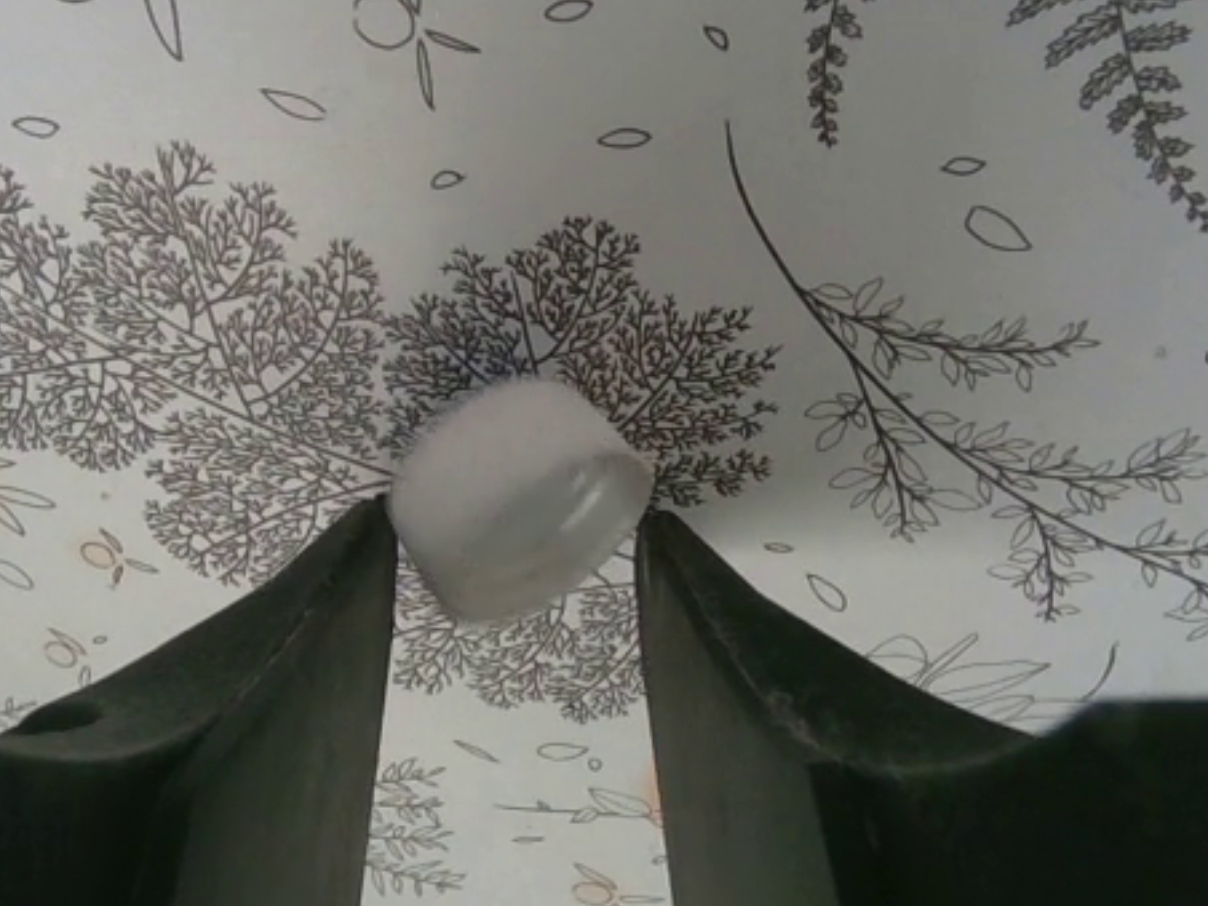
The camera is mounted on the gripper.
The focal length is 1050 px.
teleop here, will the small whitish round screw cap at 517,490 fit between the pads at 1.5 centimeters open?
No
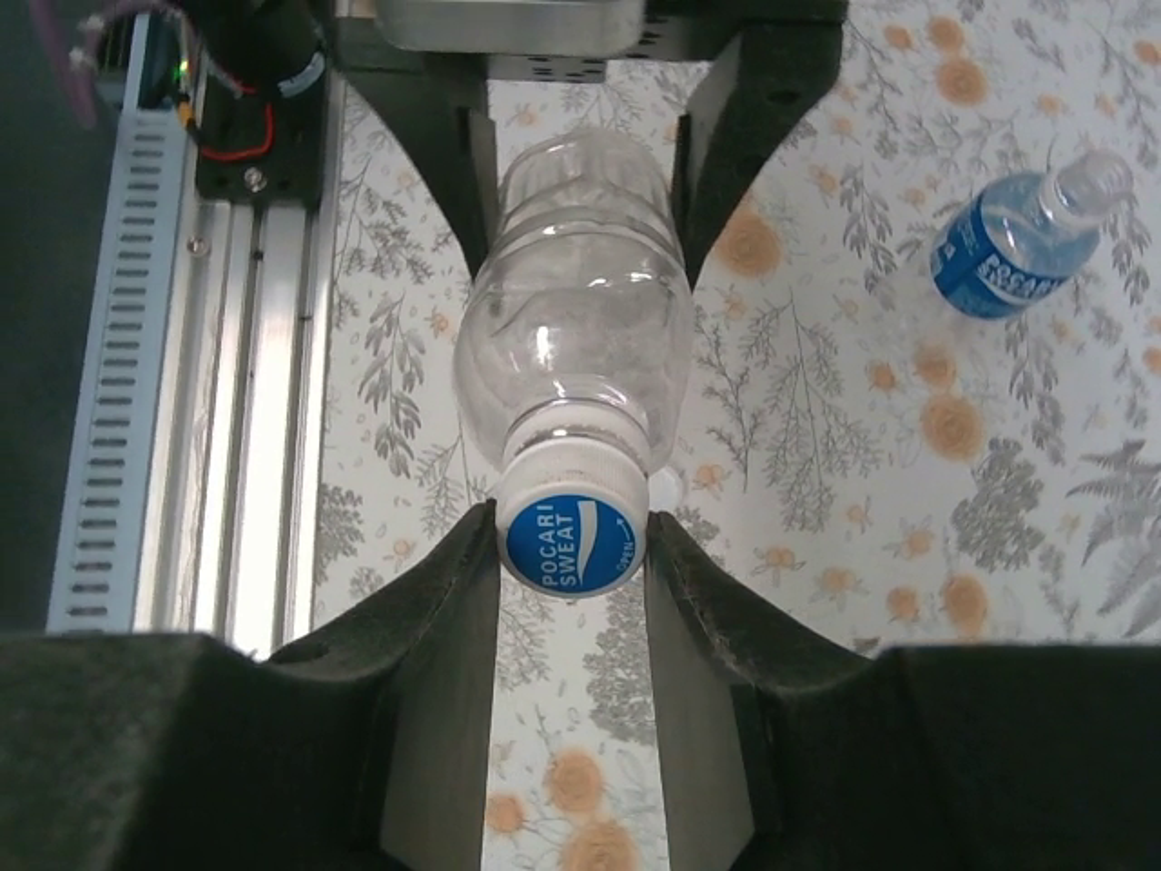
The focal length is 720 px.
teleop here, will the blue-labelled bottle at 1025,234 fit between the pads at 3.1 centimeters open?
No
